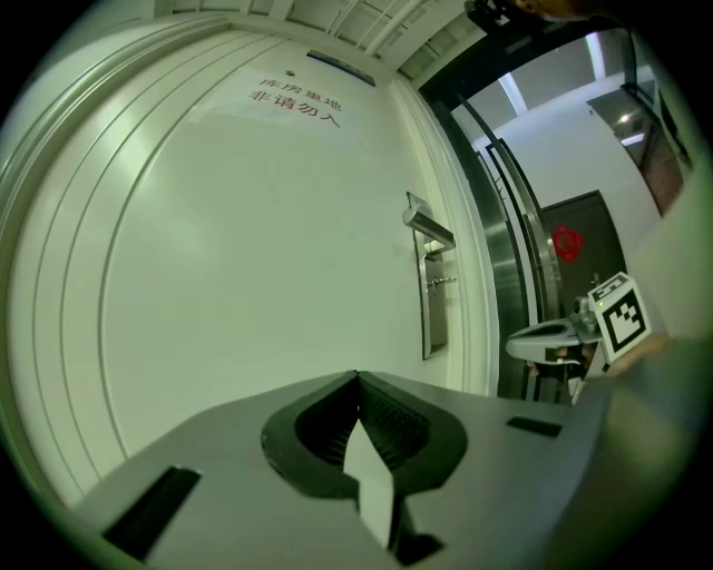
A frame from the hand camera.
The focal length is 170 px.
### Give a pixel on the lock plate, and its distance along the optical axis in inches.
column 433, row 291, 12 inches

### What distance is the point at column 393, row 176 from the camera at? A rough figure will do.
Maybe 13 inches.

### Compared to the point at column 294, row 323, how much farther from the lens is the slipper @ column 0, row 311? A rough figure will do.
There isn't a slipper in this view.

